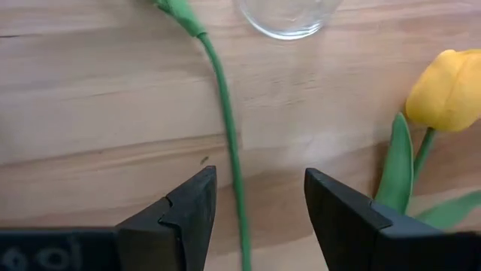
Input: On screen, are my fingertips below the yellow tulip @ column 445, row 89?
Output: Yes.
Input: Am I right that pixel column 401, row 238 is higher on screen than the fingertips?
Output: No.
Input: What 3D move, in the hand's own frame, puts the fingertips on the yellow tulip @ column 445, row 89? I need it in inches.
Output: The gripper should go 3.8 in to the right, 1.4 in up and 1.2 in forward.
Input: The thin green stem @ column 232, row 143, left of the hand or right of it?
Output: I'm going with left.
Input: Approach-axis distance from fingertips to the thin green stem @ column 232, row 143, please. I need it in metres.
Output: Around 0.033 m forward.
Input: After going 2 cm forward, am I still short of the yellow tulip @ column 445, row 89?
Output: yes
